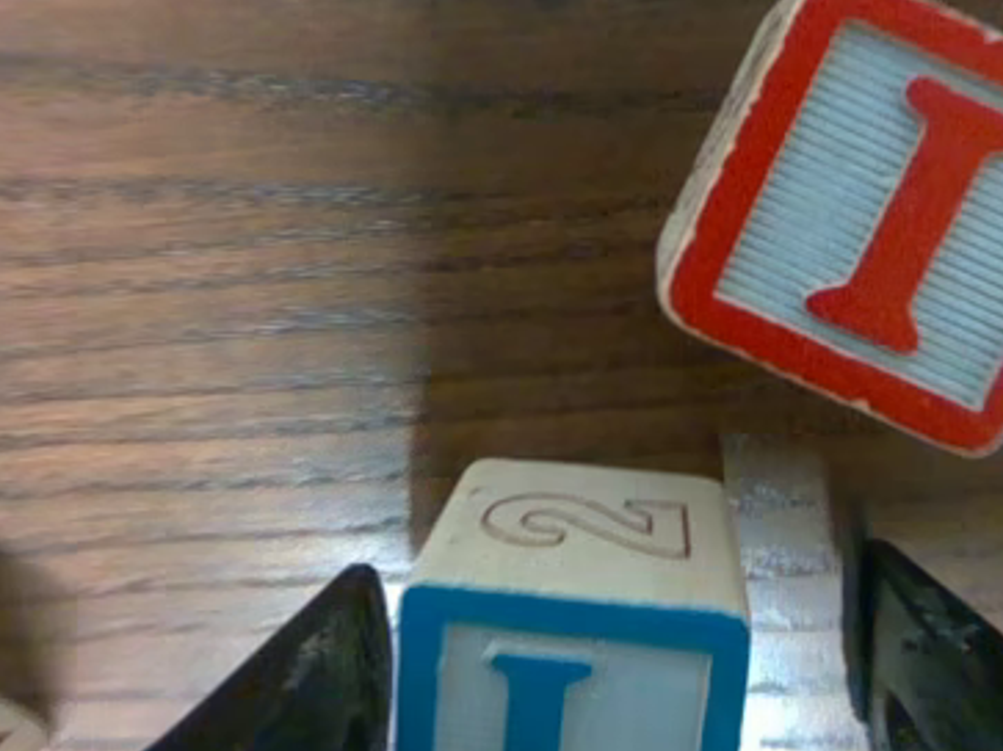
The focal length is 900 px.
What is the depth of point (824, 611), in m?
0.105
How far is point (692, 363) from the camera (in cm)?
10.1
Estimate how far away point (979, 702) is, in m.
0.066
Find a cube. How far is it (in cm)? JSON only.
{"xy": [573, 611], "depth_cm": 7.4}
